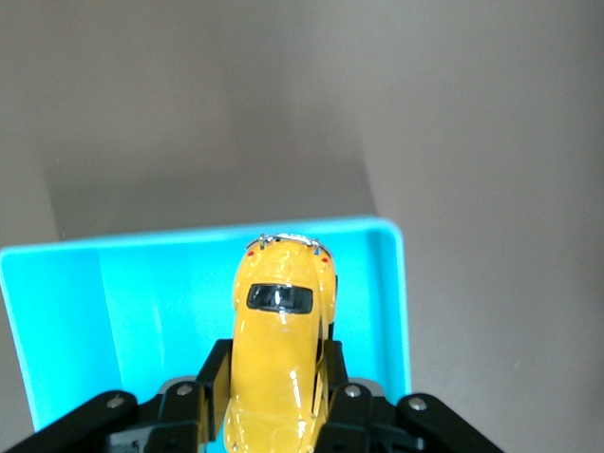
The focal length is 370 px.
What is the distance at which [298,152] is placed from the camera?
0.33m

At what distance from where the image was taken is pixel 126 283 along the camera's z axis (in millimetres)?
374

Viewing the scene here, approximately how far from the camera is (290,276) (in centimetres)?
14.8

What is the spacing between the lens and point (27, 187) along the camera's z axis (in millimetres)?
368

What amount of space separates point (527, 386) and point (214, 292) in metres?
0.31

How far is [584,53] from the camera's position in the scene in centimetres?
28.6

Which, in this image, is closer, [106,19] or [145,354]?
[106,19]

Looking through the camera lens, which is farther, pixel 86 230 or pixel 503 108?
pixel 86 230

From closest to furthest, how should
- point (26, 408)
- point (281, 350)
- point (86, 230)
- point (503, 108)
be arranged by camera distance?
1. point (281, 350)
2. point (503, 108)
3. point (86, 230)
4. point (26, 408)

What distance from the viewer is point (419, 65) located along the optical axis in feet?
1.00

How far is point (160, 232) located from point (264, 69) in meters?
0.18

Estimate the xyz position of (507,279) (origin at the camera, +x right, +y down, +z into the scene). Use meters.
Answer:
(0.182, 0.047, 0.322)

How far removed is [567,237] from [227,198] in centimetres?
30.1

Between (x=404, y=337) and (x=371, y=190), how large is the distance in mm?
133

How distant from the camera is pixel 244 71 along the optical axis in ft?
1.06

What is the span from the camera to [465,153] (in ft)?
1.02

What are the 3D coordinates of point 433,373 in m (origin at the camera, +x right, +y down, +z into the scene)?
(0.125, 0.139, 0.344)

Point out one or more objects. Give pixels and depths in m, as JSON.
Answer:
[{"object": "car", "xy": [278, 350], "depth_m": 0.141}]
